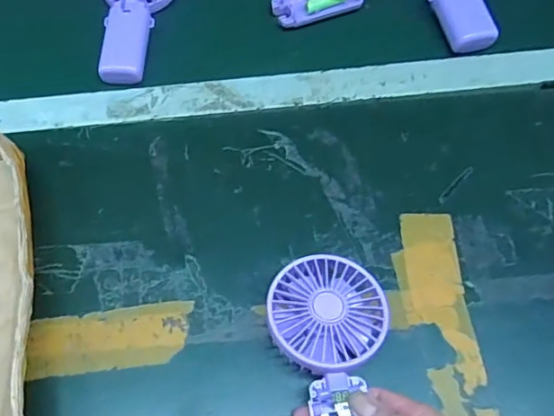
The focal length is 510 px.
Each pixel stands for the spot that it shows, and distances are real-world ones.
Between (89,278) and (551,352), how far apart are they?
377mm

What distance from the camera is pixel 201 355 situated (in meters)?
0.39

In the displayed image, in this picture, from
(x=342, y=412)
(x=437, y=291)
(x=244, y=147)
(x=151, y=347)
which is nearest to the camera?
(x=342, y=412)

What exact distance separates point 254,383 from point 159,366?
76mm

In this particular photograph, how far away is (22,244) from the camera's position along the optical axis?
36.5cm

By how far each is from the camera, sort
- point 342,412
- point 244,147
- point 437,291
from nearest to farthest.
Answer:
point 342,412 < point 437,291 < point 244,147

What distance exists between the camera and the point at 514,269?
1.511ft

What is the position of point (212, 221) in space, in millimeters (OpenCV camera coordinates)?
(-61, 13, 451)

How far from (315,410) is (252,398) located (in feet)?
0.17

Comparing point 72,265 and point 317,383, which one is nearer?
point 317,383

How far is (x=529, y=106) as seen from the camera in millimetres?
545

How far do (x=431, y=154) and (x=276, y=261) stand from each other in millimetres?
192

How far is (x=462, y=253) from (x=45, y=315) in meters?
0.36

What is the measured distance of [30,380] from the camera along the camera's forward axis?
36.7 centimetres

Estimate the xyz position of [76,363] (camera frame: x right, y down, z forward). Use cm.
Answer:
(-16.1, 12.5, 38.1)

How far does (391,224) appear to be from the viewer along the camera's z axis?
468 millimetres

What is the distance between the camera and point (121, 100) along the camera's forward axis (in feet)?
1.65

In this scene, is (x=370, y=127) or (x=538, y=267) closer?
(x=538, y=267)

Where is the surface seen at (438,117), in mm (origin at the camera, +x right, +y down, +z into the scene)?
(155, -89, 535)

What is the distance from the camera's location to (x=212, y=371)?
0.39 metres

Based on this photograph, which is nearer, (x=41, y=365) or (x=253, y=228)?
(x=41, y=365)

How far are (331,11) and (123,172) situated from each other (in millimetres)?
299

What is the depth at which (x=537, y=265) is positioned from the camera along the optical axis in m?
0.46
